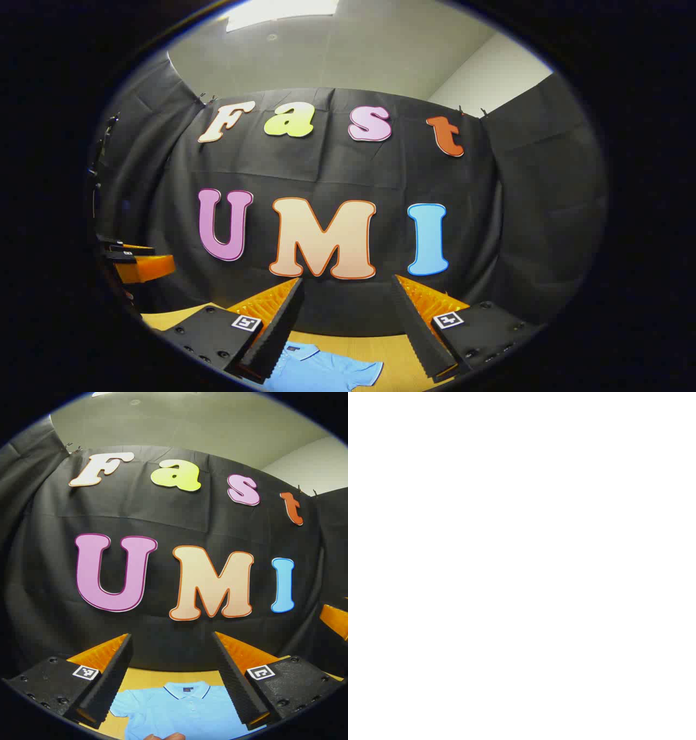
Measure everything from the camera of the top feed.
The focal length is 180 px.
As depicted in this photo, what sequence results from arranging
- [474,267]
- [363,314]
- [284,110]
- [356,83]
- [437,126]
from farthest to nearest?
[356,83]
[437,126]
[284,110]
[474,267]
[363,314]

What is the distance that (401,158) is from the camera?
27.38 inches

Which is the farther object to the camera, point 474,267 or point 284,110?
point 284,110

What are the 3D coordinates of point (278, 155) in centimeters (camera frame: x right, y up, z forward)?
(-27.7, 20.2, 62.6)

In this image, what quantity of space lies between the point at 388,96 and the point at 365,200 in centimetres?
73.5

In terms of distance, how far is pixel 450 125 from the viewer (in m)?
0.80

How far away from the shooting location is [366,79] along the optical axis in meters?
2.10

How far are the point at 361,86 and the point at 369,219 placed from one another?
9.088 feet

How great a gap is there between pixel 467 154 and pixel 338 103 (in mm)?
744

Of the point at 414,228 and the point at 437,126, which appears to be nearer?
the point at 414,228

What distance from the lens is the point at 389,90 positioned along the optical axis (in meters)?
2.37

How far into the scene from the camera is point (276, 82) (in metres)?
1.92

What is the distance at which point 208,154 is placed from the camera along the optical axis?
551mm

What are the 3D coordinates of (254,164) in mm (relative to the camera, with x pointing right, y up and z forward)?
(-364, 157, 598)

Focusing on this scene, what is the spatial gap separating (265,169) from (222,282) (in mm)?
537

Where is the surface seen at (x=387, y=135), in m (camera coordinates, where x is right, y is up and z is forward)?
(0.180, 0.334, 0.727)

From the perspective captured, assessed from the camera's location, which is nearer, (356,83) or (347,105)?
(347,105)

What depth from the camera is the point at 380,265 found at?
21.16 inches

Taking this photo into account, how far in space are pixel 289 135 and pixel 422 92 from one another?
9.713 ft

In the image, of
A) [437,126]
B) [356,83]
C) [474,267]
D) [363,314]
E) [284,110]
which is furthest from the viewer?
[356,83]

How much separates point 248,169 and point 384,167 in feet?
1.76

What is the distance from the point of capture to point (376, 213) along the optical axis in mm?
598

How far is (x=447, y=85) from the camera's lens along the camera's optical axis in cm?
186.6
